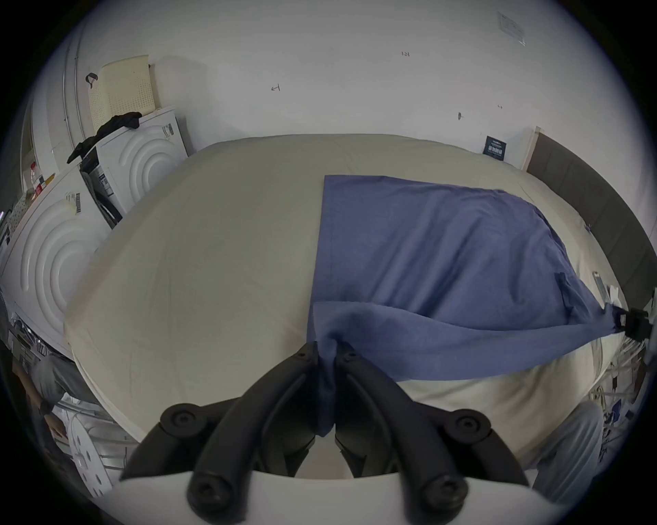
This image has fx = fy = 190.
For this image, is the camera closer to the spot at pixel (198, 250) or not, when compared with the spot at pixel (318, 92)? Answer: Yes
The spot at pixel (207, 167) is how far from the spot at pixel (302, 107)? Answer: 57.7 centimeters
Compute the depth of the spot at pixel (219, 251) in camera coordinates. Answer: 28.2 centimeters
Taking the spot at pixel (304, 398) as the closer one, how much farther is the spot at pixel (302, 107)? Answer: 69.7 centimeters
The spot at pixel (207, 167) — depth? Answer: 56.2 centimeters
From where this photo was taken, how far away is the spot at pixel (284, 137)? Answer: 74.8 centimeters
